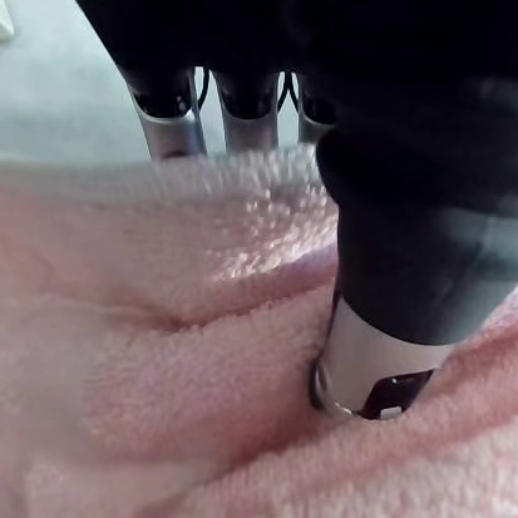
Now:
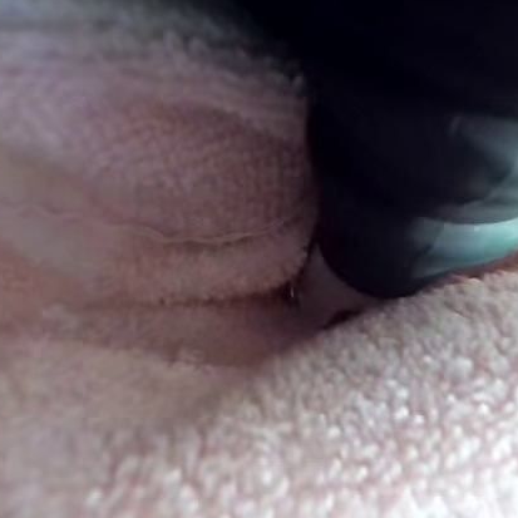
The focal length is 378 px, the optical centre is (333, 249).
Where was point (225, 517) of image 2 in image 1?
out of view
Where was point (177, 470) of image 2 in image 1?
out of view
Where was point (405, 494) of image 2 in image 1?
out of view
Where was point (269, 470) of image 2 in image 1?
out of view
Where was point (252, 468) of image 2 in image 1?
out of view
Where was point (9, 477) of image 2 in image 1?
out of view
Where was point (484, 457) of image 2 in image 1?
out of view
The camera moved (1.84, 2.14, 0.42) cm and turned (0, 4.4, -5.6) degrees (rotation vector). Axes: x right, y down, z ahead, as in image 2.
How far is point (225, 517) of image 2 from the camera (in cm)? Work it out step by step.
Same point in image 1: out of view, so can't triangulate
Depth: about 7.2 cm
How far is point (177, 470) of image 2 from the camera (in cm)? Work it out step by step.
Same point in image 1: out of view, so can't triangulate
Depth: about 7.3 cm
